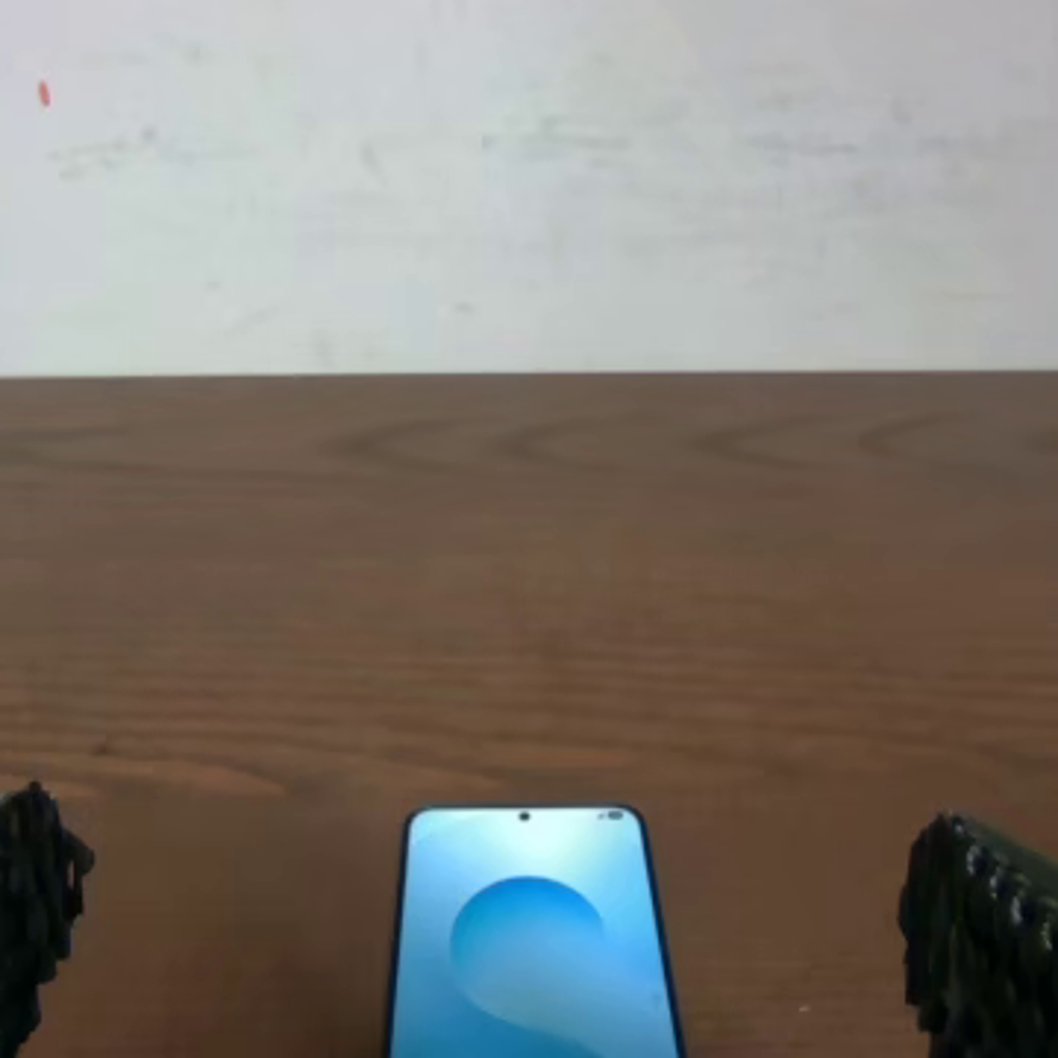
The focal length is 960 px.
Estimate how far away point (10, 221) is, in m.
0.561
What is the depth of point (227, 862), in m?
0.293
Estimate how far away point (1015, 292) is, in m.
0.609
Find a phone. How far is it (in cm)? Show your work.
Pixel: (530, 959)
Opposite edges: (398, 931), (662, 931)
Size in pixels = 662 - 398 = 264 px
True size: about 7.4 cm
Distance from the camera = focal length * true size / size in pixels = 960 * 7.4 / 264 = 26.9 cm
